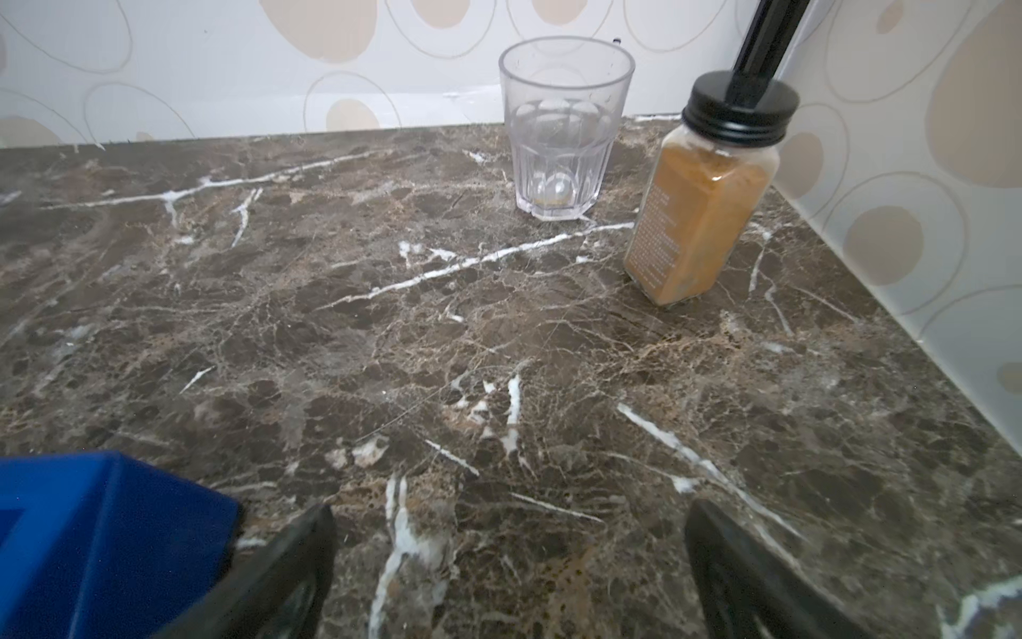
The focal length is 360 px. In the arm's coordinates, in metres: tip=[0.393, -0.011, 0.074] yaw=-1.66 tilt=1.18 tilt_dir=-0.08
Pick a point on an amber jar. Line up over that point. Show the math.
Amber jar: pixel (718, 161)
Going straight down, the gripper lands at: (512, 565)
Gap right in the image ≈ 0.090 m
Gap up in the image ≈ 0.128 m
Image right, in the arm's axes = (cos(yaw), sin(yaw)) = (cos(-1.66), sin(-1.66)) = (-0.089, -0.996)
Image up, in the arm's axes = (-sin(yaw), cos(yaw)) = (0.996, -0.089)
Move = gap right · image right + gap up · image up = 0.090 · (-0.089, -0.996) + 0.128 · (0.996, -0.089) = (0.119, -0.101) m
Target = tip + move = (0.393, -0.011) + (0.119, -0.101) = (0.512, -0.112) m
Length of the move = √(0.119² + (-0.101)²) = 0.156 m
Lined up already (within 0.02 m)? 0.156 ≥ 0.02, so no
